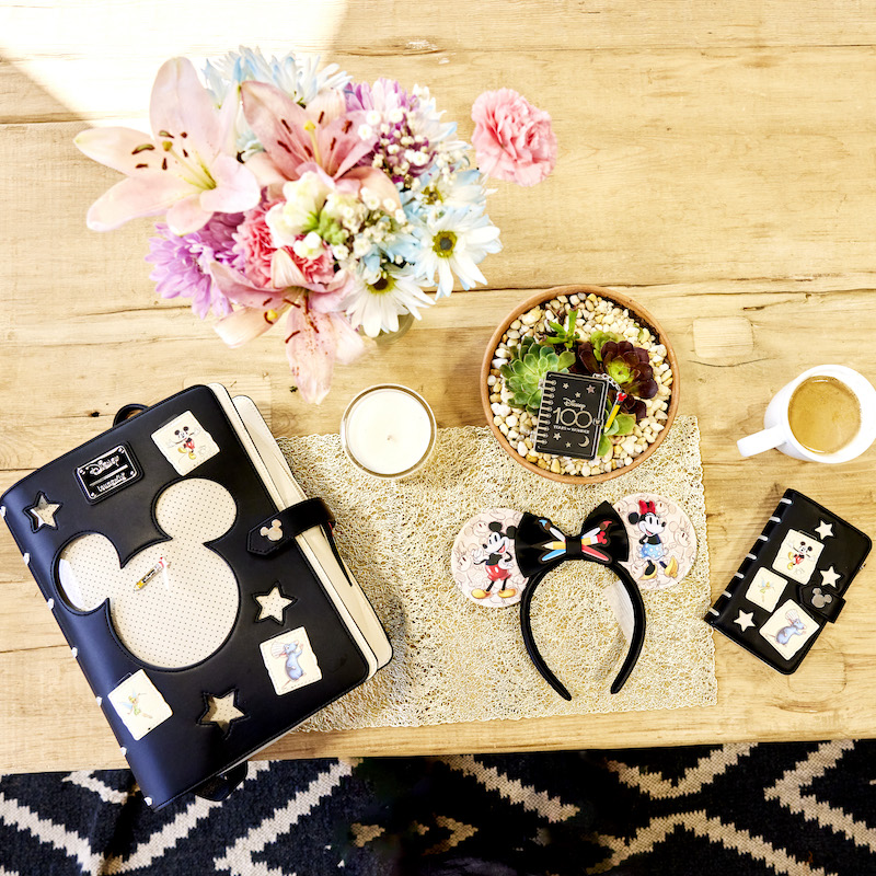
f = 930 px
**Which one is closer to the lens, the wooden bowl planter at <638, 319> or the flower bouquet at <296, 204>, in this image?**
Should be the flower bouquet.

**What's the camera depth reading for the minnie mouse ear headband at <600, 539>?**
I'd estimate 85.2 cm.

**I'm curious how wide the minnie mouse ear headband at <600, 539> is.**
22.8 cm

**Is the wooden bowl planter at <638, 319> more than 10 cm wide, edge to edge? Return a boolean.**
True

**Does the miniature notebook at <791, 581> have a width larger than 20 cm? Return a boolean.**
False

